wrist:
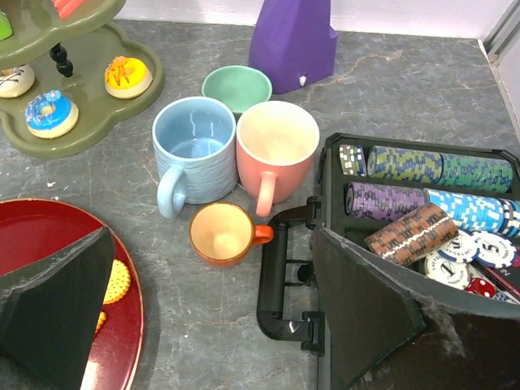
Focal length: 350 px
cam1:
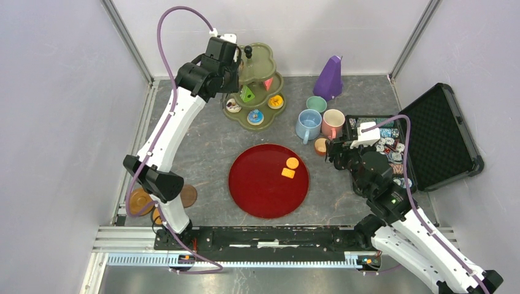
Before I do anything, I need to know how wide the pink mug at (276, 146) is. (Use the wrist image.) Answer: Just about 76 millimetres.
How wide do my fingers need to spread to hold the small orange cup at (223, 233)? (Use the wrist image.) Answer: I'd say 63 millimetres.
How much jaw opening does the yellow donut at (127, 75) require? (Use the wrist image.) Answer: 68 millimetres, roughly.
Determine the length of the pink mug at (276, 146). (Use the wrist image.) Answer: About 108 millimetres.
